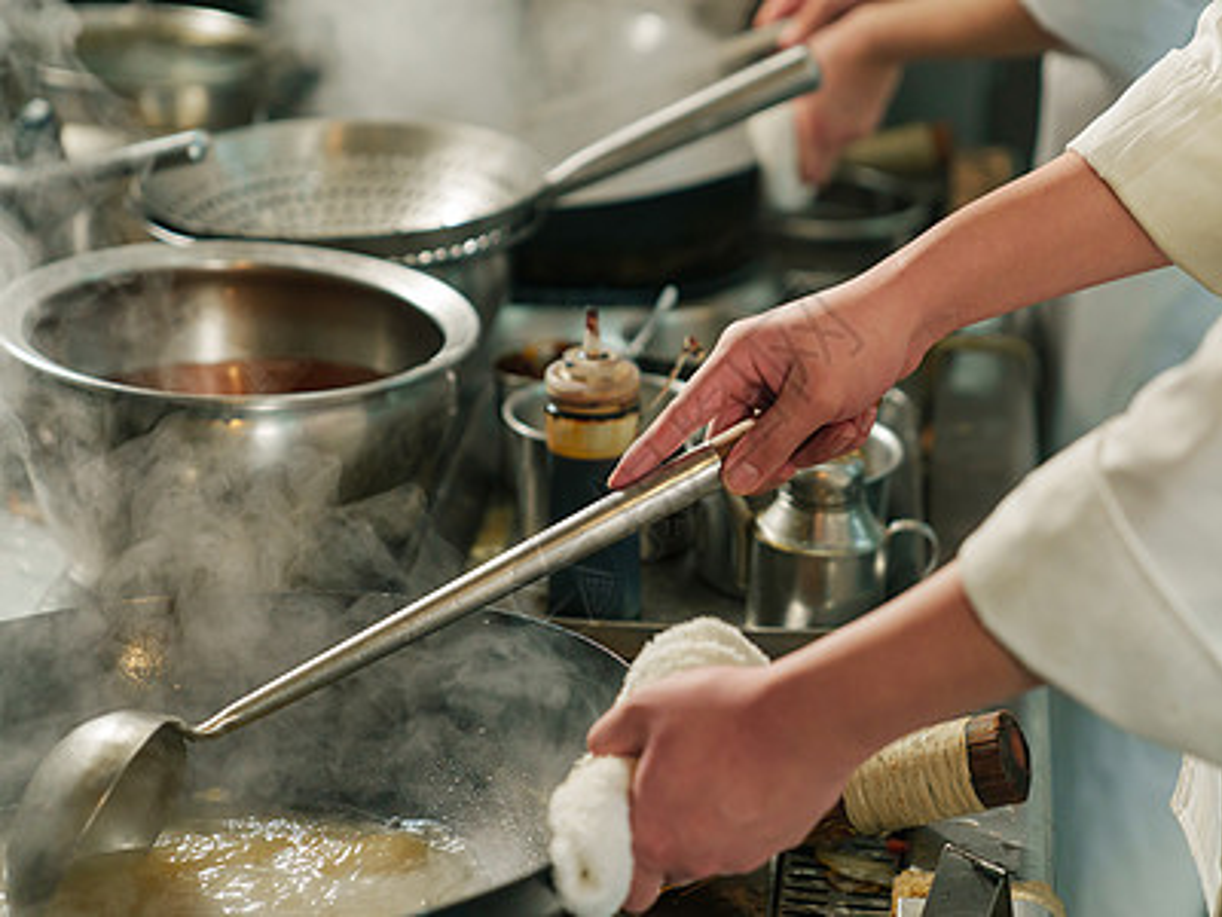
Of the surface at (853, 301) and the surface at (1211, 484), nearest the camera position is the surface at (1211, 484).
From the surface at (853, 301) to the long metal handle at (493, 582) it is 0.29 meters.
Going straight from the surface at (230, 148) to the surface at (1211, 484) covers 1.07 meters.
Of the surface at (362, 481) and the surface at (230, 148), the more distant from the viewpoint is the surface at (230, 148).
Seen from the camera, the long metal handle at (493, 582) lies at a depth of 1.33 meters.
